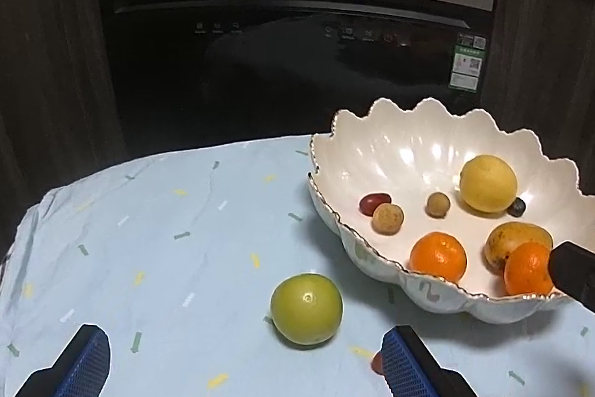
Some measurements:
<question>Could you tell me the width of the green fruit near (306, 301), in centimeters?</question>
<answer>4.7</answer>
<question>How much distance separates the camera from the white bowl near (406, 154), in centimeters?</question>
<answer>39.9</answer>
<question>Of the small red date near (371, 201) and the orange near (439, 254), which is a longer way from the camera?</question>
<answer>small red date</answer>
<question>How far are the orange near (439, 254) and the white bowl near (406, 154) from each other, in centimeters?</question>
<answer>16.7</answer>
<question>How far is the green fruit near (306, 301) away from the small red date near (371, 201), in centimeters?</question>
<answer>14.2</answer>
